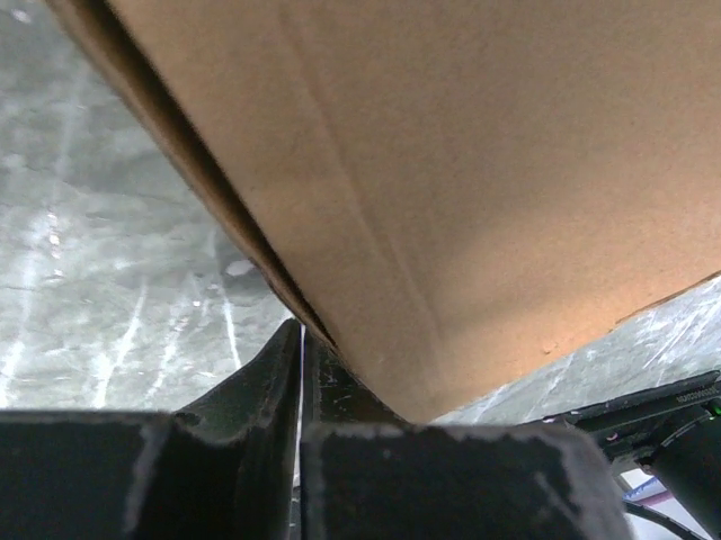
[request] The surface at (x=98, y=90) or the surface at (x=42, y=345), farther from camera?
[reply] the surface at (x=42, y=345)
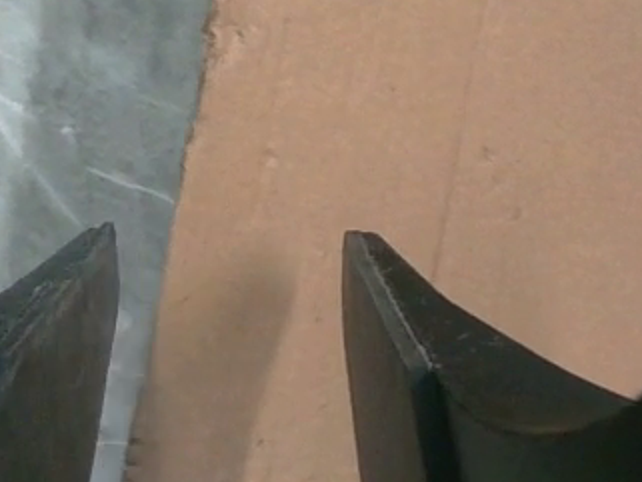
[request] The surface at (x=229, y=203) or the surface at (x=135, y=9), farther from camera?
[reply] the surface at (x=135, y=9)
